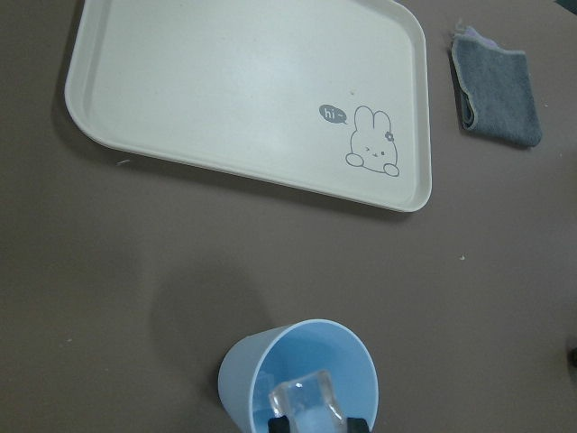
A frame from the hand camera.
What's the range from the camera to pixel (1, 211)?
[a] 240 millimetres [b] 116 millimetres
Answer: [a] 240 millimetres
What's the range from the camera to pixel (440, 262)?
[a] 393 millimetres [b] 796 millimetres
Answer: [a] 393 millimetres
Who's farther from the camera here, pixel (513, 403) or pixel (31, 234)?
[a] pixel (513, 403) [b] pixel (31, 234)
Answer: [a] pixel (513, 403)
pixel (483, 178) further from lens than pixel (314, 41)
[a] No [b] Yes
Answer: [b] Yes
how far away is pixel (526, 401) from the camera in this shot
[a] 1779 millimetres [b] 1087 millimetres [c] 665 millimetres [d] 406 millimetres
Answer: [d] 406 millimetres
